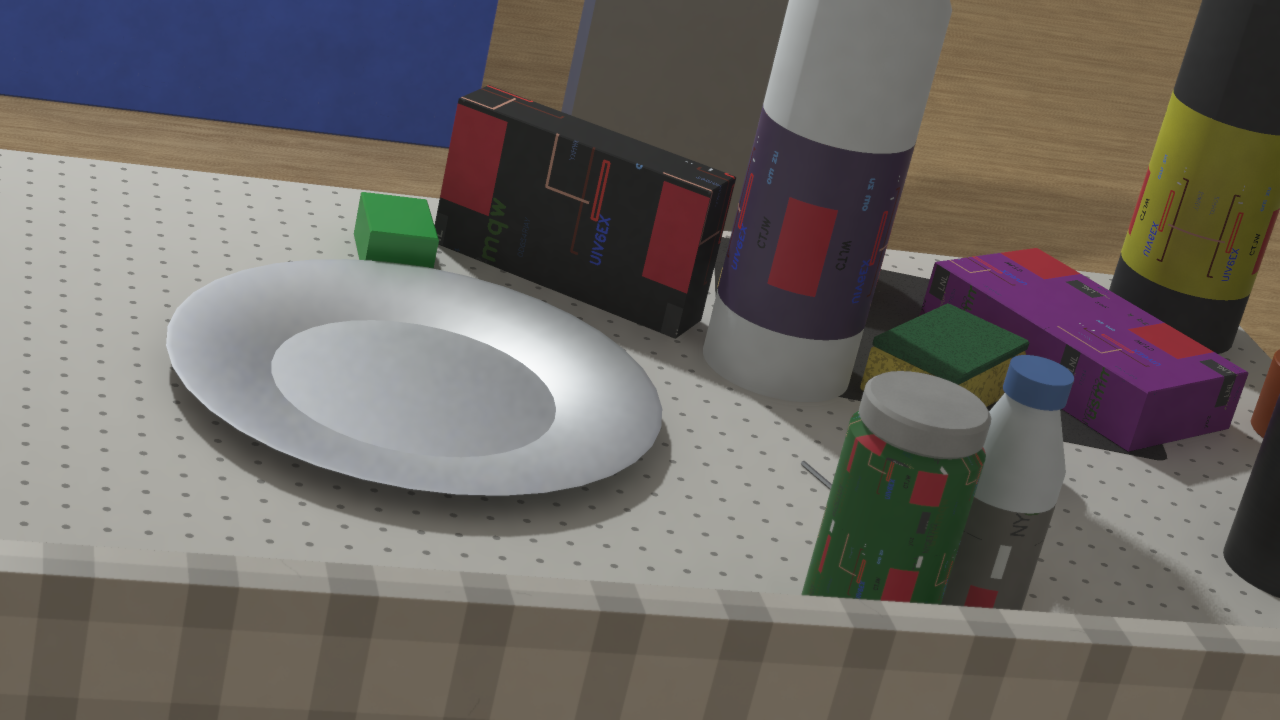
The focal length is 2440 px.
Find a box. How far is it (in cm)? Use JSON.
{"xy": [582, 210], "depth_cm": 144.0}
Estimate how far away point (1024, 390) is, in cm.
111.2
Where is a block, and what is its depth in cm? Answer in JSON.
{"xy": [395, 230], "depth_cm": 142.3}
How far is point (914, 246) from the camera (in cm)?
365.1
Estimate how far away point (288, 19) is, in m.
3.461
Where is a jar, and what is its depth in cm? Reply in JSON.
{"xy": [900, 491], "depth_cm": 106.2}
